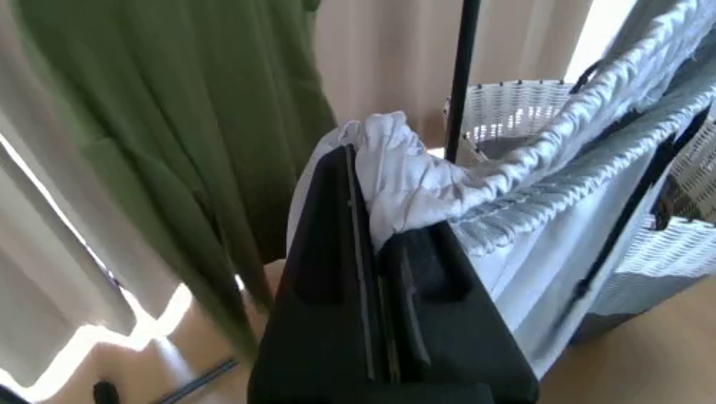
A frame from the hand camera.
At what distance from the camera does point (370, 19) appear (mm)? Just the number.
800
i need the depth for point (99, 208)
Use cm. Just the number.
74.4
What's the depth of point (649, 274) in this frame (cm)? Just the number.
72.7
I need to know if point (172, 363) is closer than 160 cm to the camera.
Yes.
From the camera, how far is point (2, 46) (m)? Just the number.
0.524
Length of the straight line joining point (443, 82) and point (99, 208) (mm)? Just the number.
722
